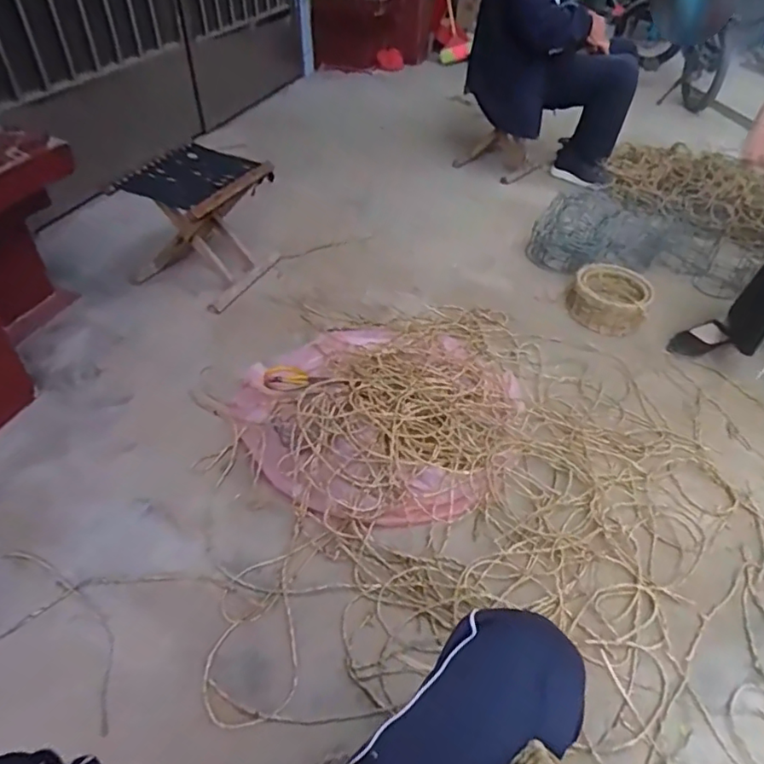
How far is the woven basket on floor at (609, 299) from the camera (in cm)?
166.9
